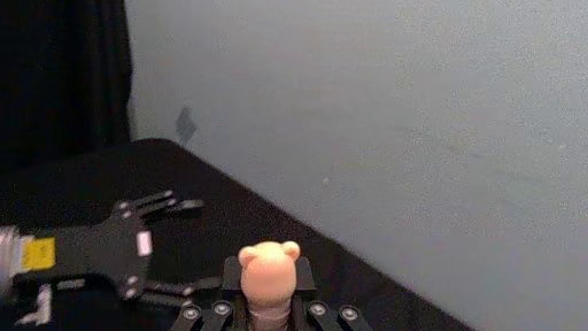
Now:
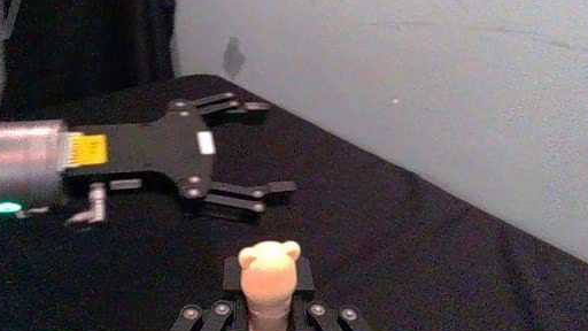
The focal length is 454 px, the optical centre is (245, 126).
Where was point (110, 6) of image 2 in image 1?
[70, 71]
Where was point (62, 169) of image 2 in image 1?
[13, 274]
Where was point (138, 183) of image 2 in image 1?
[82, 282]
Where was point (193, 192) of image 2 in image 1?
[130, 292]
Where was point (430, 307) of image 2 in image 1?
out of view
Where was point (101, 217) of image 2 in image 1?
[47, 319]
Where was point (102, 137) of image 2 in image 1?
[51, 240]
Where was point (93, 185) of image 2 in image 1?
[42, 287]
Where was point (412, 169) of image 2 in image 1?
[342, 241]
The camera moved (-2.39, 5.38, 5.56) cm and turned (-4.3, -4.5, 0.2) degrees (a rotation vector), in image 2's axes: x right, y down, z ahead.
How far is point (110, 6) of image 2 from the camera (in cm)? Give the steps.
Match in image 1: (70, 71)
Lens distortion: small
Without the rotation = (70, 71) rotated by (4.3, 4.5, -0.2) degrees = (108, 39)
Disparity in y = 39 − 6 = 33 px
Pixels from centre = 39 − 126 = -87 px
Depth = (focal length × move down − pixels from centre × move ahead) / disparity = (454 × 5.38 − (-87) × 5.56) / 33 = (2442.52 − (-483.72)) / 33 = 2926.24 / 33 = 88.7 cm
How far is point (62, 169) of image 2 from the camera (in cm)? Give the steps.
Match in image 1: (13, 274)
Lens distortion: small
Without the rotation = (13, 274) rotated by (4.3, 4.5, -0.2) degrees = (61, 233)
Disparity in y = 233 − 169 = 64 px
Pixels from centre = 233 − 126 = 107 px
Depth = (focal length × move down − pixels from centre × move ahead) / disparity = (454 × 5.38 − 107 × 5.56) / 64 = (2442.52 − 594.92) / 64 = 1847.6 / 64 = 28.9 cm
